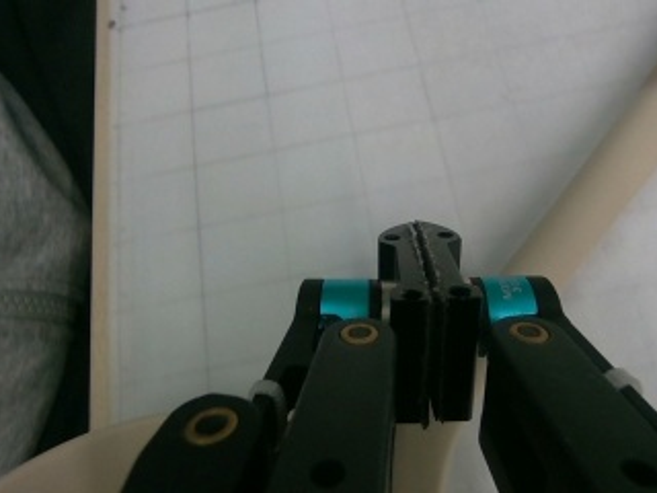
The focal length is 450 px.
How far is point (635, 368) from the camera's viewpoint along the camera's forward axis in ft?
0.33

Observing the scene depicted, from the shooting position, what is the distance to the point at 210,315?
122mm

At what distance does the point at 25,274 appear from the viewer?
20.9 cm

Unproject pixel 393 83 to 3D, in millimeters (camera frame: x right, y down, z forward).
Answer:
(20, -50, 135)

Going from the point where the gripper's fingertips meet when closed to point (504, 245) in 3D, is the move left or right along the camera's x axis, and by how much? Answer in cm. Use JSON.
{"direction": "right", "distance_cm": 2.7}

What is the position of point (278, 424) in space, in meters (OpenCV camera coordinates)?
(-0.007, 0.026, 0.066)

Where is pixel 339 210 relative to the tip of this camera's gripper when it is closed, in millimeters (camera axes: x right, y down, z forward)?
(-16, -18, 14)

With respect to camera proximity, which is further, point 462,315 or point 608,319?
point 608,319

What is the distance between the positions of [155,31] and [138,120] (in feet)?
0.12

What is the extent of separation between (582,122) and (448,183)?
0.04 m

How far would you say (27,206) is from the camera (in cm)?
21.6

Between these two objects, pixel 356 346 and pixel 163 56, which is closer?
pixel 356 346

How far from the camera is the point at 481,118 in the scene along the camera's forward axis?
127 millimetres

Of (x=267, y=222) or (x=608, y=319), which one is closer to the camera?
(x=608, y=319)

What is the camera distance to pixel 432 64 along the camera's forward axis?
0.14 meters

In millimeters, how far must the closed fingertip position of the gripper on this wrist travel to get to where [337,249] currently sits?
21

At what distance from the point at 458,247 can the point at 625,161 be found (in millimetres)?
60

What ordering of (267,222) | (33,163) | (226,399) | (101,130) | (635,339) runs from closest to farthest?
(226,399) → (635,339) → (267,222) → (101,130) → (33,163)

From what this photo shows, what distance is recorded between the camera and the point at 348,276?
119 millimetres

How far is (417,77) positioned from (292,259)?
0.07m

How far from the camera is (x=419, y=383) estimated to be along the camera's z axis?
0.08 meters

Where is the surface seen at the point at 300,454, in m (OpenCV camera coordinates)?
(-0.003, 0.022, 0.047)

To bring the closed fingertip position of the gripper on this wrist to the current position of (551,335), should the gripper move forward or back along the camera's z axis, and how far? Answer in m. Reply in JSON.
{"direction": "back", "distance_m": 0.046}

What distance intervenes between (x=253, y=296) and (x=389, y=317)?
51mm

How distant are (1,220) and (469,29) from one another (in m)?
0.21

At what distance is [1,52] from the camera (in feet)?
0.86

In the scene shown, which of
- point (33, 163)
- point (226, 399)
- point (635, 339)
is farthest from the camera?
point (33, 163)
